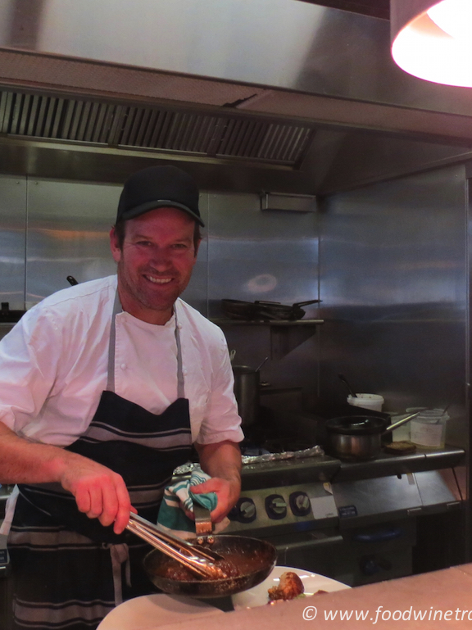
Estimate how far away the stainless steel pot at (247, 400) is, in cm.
321.5
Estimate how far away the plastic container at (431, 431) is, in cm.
302.3
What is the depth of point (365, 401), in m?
3.344
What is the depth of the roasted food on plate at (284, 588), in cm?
130.0
